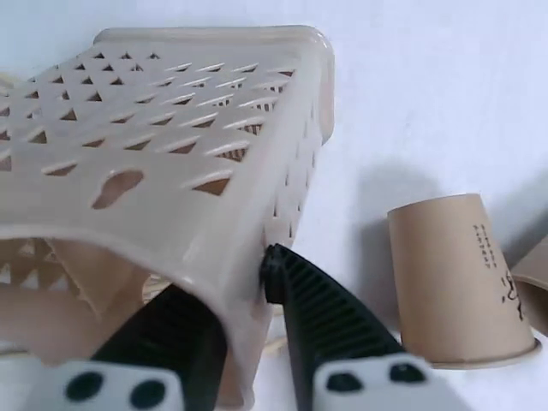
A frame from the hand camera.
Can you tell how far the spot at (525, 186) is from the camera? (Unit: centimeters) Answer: approx. 25.8 cm
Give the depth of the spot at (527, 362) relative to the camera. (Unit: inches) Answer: approx. 10.0 in
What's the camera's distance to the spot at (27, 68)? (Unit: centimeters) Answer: approx. 28.8 cm
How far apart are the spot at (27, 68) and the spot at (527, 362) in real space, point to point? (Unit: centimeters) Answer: approx. 40.8 cm
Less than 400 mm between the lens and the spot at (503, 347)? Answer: yes
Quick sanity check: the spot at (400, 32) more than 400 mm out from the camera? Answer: no
